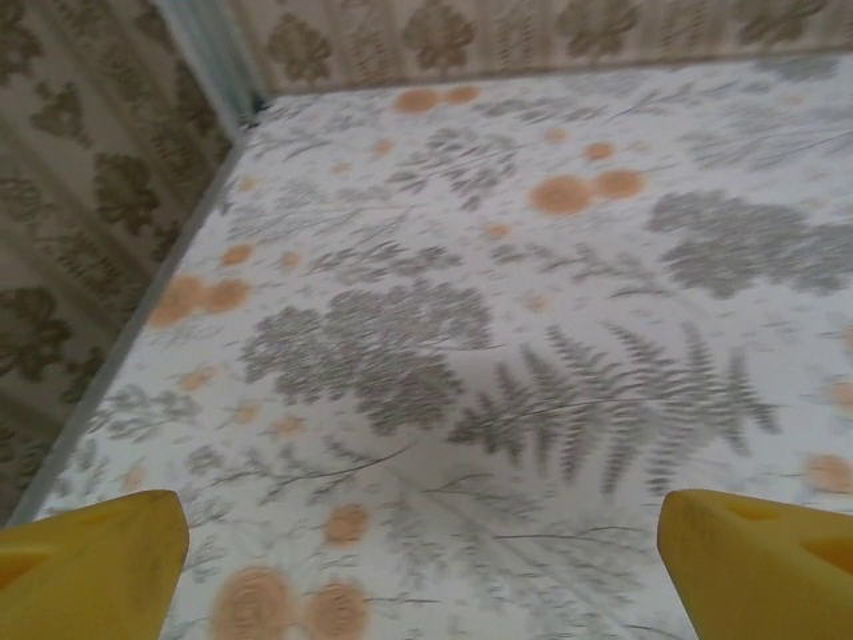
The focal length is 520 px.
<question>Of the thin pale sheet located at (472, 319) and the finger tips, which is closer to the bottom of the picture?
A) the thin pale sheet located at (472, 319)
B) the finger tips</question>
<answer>B</answer>
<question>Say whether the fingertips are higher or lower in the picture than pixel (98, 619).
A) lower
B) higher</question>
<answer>B</answer>
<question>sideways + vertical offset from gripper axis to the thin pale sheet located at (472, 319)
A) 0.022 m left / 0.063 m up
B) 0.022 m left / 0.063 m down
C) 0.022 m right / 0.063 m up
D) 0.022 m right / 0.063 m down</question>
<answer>D</answer>
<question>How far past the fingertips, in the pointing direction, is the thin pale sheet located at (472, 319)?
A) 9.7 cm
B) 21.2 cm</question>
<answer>B</answer>
